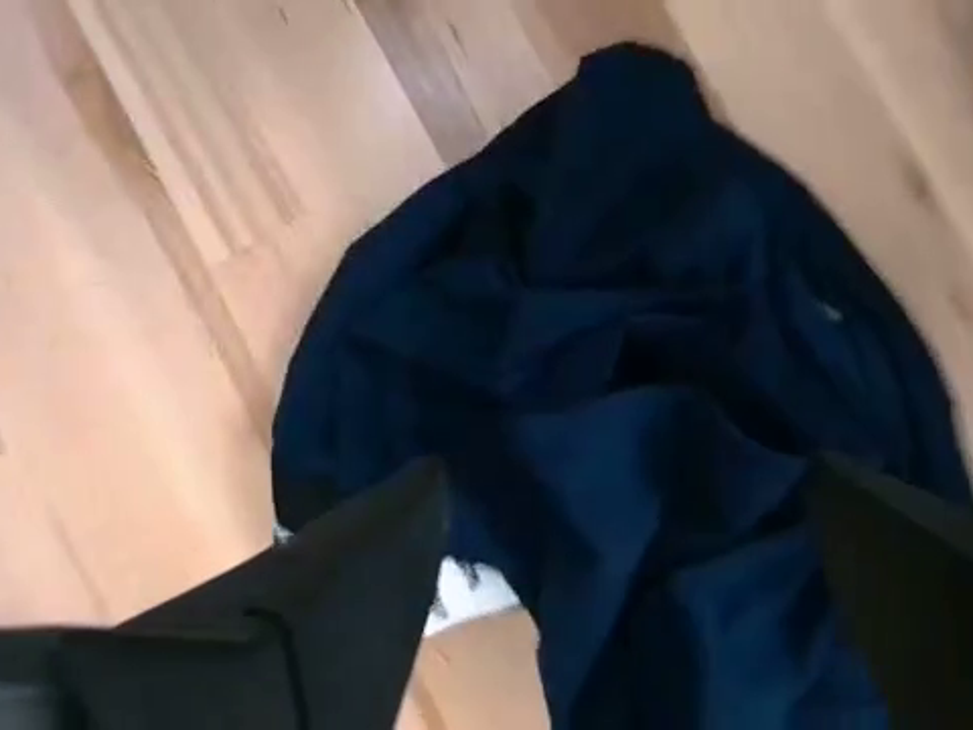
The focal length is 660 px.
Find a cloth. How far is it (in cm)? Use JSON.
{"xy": [605, 366], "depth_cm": 15.5}
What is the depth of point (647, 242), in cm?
16.0
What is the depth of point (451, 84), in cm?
21.6
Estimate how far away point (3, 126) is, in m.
0.229
